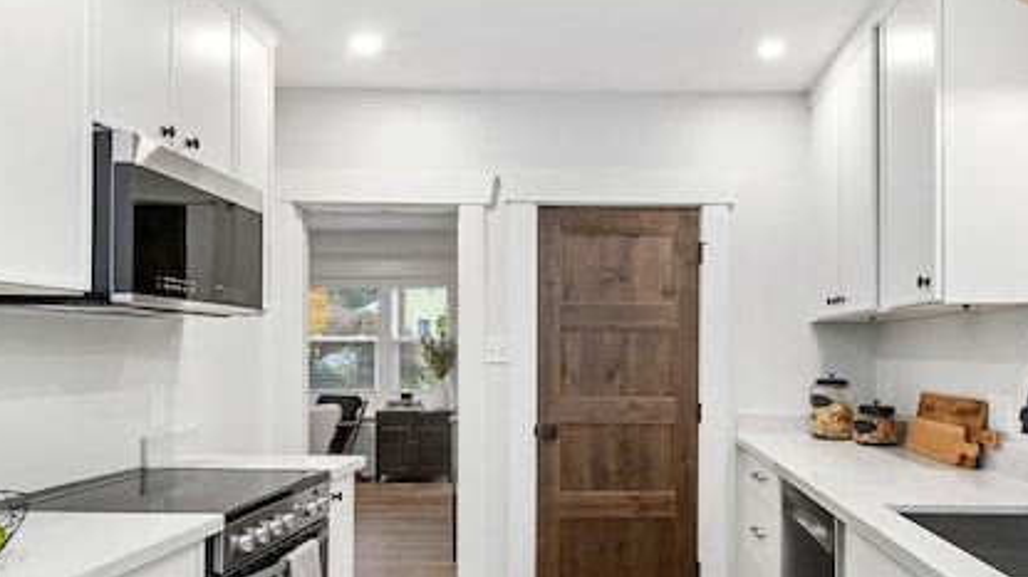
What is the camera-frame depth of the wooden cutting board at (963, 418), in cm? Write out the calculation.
Edges: (915, 414), (999, 439)
True size across the view ≈ 30.8 cm
Size in pixels = √((999 - 915)² + (439 - 414)²) = 88 px
Focal length ≈ 770 px
Depth = focal length · true size / size in pixels = 770 · 30.8 / 88 = 269.5 cm
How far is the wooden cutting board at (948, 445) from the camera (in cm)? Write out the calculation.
Edges: (906, 431), (982, 453)
True size across the view ≈ 28.1 cm
Size in pixels = √((982 - 906)² + (453 - 431)²) = 79 px
Depth = focal length · true size / size in pixels = 770 · 28.1 / 79 = 273.9 cm
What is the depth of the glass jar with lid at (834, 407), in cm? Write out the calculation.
Edges: (832, 375), (832, 440)
True size across the view ≈ 29.7 cm
Size in pixels = 440 - 375 = 65 px
Depth = focal length · true size / size in pixels = 770 · 29.7 / 65 = 351.8 cm
